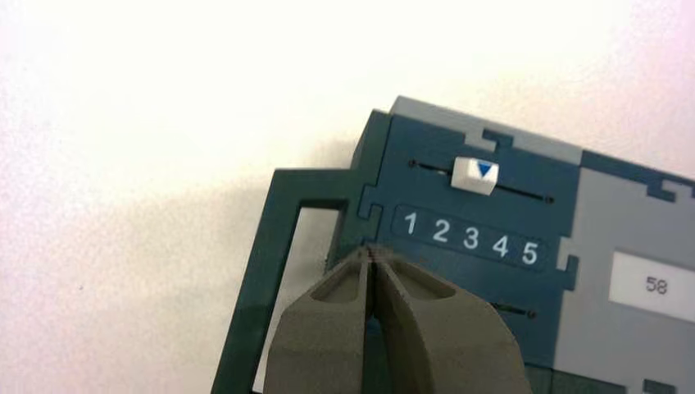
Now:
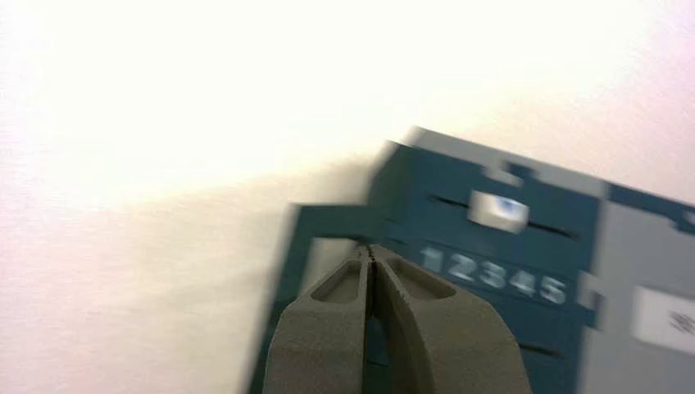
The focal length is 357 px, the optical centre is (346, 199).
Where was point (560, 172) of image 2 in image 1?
[536, 139]
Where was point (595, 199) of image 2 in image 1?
[571, 166]
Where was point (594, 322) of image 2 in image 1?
[573, 286]
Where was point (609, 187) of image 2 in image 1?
[584, 154]
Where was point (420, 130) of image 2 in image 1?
[397, 97]
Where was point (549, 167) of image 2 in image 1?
[526, 134]
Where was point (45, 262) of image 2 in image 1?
[31, 239]
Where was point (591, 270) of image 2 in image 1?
[570, 235]
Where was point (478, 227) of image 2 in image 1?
[456, 192]
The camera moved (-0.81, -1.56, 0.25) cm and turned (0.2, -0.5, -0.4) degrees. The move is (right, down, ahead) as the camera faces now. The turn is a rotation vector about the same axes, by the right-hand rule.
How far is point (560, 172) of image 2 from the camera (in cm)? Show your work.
In image 1: (536, 139)
Lens distortion: small
Corrected for the turn = (536, 139) rotated by (-0.2, 0.5, 0.4) degrees = (540, 141)
Shift in y = 141 − 172 = -31 px
Pixels from centre = 141 − 199 = -58 px
Depth = (focal length × move down − pixels from centre × move ahead) ÷ shift = (357 × (-1.56) − (-58) × 0.25) ÷ (-31) = (-556.92 − (-14.5)) ÷ (-31) = -542.42 ÷ (-31) = 17.5 cm
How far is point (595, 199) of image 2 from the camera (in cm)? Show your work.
In image 1: (571, 166)
Lens distortion: small
Corrected for the turn = (571, 166) rotated by (-0.2, 0.5, 0.4) degrees = (576, 169)
Shift in y = 169 − 199 = -30 px
Pixels from centre = 169 − 199 = -30 px
Depth = (focal length × move down − pixels from centre × move ahead) ÷ shift = (357 × (-1.56) − (-30) × 0.25) ÷ (-30) = (-556.92 − (-7.5)) ÷ (-30) = -549.42 ÷ (-30) = 18.3 cm
